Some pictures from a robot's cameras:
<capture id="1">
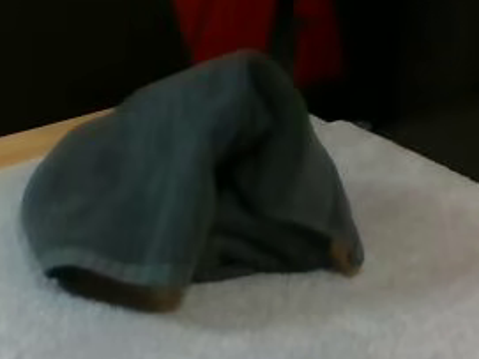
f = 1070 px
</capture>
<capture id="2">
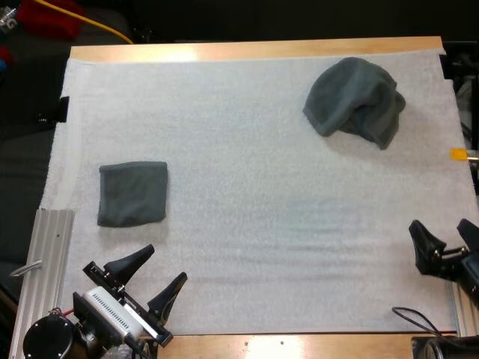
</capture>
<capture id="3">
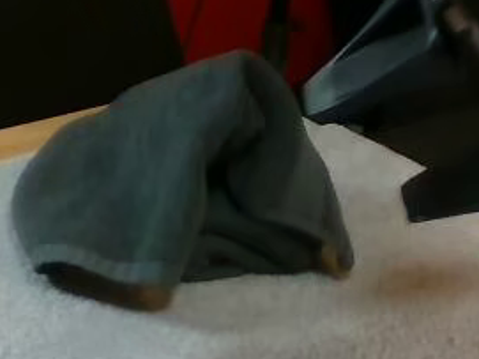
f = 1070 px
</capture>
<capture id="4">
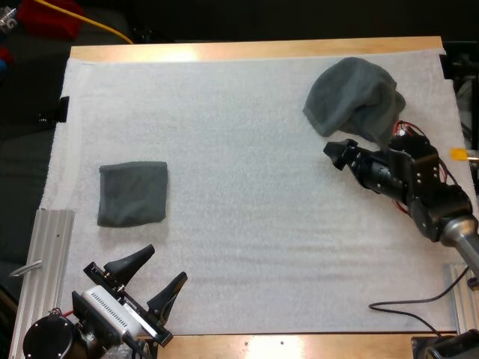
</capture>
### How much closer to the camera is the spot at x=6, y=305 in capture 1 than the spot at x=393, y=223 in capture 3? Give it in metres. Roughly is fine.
0.12 m.

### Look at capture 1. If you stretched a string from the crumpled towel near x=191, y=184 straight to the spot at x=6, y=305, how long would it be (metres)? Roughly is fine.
Approximately 0.14 m.

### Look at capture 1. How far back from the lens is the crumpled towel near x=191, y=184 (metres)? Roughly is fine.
Approximately 0.68 m.

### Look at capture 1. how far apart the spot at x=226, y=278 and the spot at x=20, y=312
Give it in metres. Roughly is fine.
Approximately 0.14 m.

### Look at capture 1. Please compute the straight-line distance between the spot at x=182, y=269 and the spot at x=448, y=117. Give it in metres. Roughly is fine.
Approximately 0.91 m.

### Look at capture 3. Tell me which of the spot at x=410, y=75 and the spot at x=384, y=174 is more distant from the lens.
The spot at x=384, y=174.

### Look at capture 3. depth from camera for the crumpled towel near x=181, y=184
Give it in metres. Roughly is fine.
Approximately 0.68 m.

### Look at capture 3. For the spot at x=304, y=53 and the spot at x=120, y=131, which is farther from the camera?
The spot at x=304, y=53.

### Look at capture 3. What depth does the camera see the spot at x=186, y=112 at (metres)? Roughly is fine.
Approximately 0.70 m.

